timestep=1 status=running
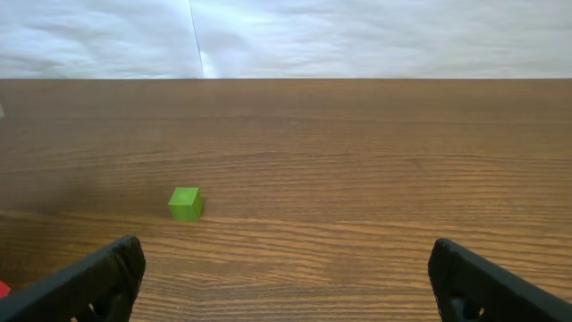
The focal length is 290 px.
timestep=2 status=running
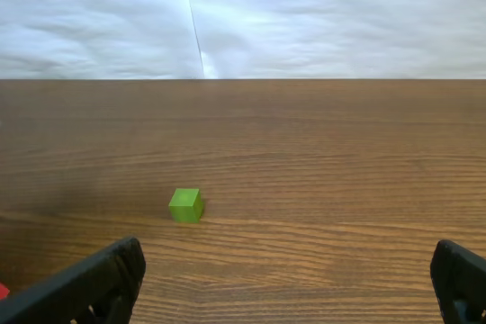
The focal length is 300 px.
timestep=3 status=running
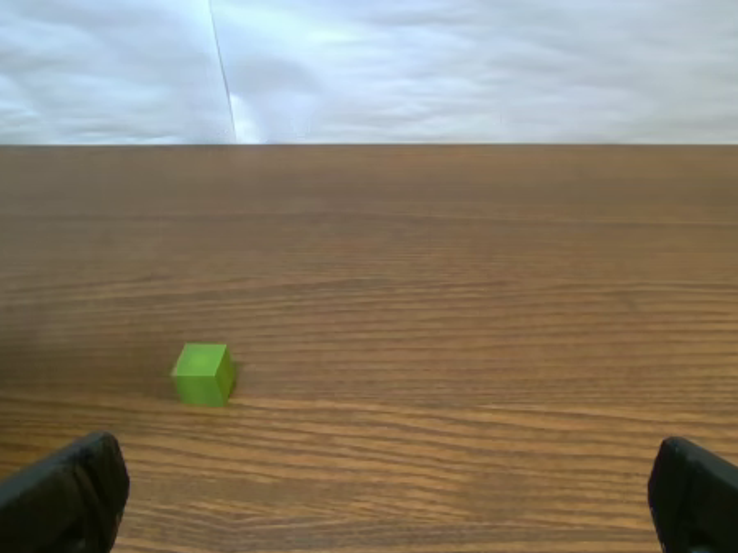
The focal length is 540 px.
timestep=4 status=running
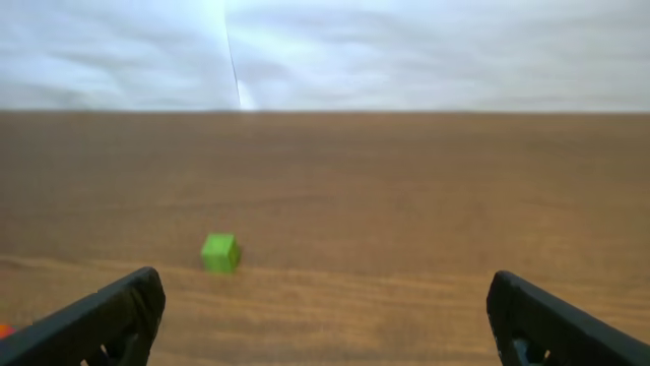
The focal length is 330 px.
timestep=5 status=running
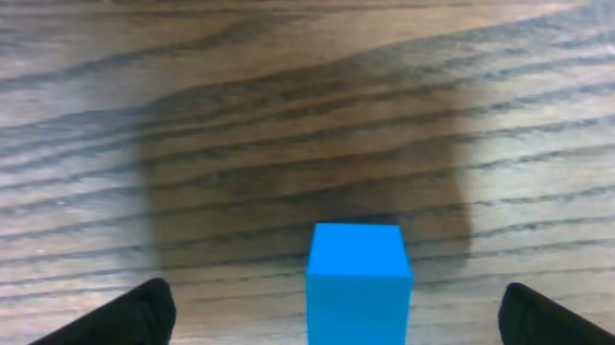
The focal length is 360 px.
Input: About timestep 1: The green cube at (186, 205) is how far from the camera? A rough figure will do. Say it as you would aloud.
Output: Thirty-one centimetres
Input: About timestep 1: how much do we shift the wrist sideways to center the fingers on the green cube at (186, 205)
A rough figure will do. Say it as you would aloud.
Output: Eleven centimetres left
